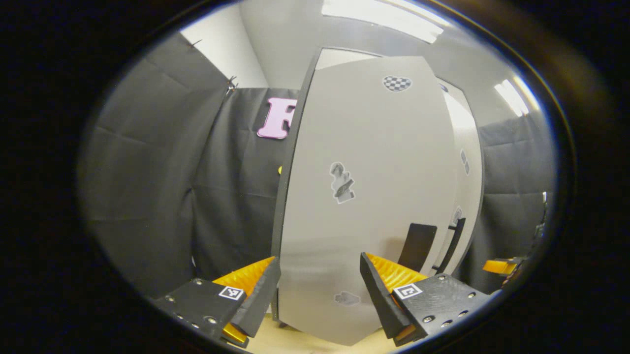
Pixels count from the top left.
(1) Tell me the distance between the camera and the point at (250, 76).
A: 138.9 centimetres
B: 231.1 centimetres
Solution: A
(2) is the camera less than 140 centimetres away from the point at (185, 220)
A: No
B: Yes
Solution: B
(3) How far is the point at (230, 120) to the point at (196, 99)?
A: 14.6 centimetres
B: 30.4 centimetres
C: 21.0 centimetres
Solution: B
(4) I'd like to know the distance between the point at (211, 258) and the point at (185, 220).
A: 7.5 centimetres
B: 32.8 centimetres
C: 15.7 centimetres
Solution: B
